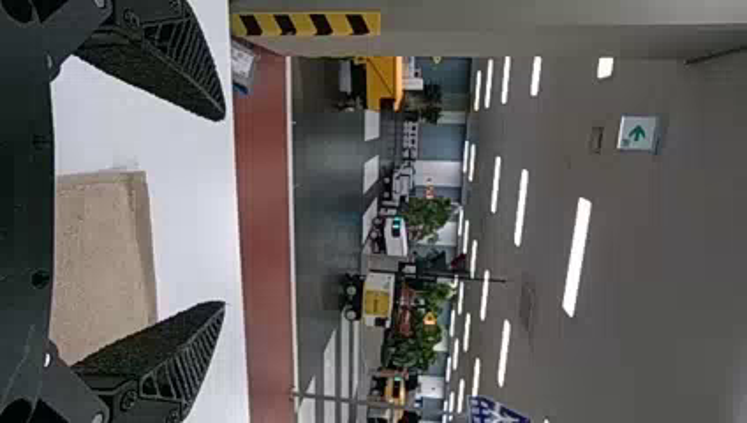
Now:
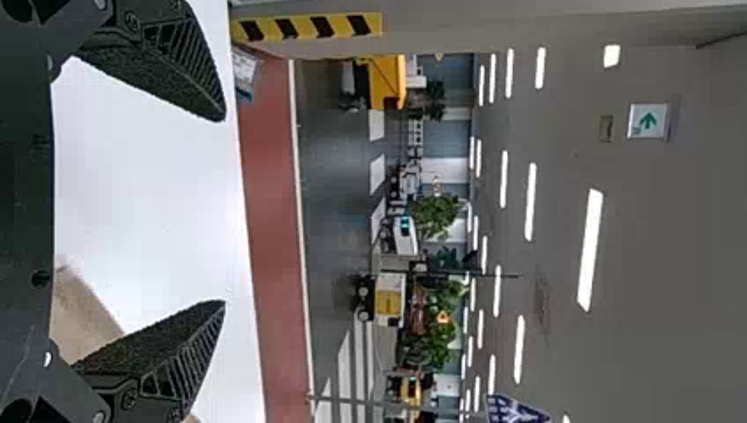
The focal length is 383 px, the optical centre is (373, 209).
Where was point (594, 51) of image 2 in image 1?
[589, 63]
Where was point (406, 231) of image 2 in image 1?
[396, 232]
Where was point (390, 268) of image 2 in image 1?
[379, 269]
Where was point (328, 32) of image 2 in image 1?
[327, 30]
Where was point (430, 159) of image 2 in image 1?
[424, 161]
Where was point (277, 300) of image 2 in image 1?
[265, 297]
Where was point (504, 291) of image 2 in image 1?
[491, 295]
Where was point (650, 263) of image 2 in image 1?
[635, 273]
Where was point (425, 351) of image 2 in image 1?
[411, 353]
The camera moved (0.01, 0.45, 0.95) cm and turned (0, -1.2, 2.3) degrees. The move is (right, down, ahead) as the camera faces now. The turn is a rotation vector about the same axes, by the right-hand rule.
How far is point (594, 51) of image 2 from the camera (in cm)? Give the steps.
Match in image 1: (589, 63)
Lens distortion: small
Without the rotation = (589, 63) rotated by (0, 1.2, -2.3) degrees = (594, 52)
Parallax in y = 52 - 51 = 1 px, too small to triangulate
Depth by eye ≈ 390.5 cm
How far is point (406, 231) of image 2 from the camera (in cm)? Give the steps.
Match in image 1: (396, 232)
Lens distortion: small
Without the rotation = (396, 232) rotated by (0, 1.2, -2.3) degrees = (405, 231)
Parallax in x = 405 - 406 = -1 px, too small to triangulate
Depth by eye ≈ 763.9 cm
